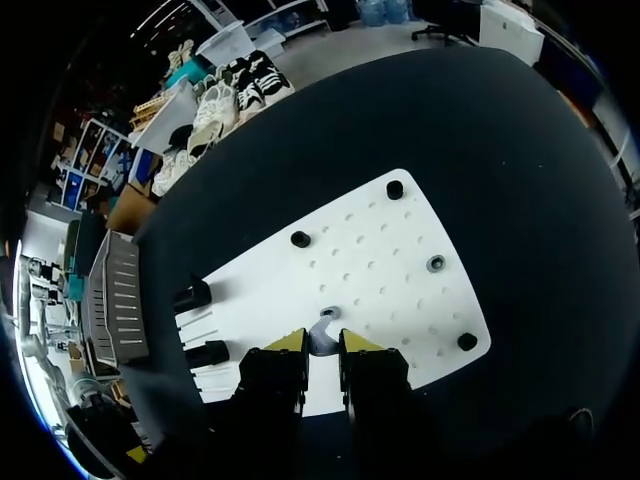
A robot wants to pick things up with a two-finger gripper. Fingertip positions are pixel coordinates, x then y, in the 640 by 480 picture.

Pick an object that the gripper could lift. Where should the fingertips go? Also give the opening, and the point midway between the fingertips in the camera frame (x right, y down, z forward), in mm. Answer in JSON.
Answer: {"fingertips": [[206, 333], [221, 373]], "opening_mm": 44, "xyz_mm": [-111, 103, 172]}

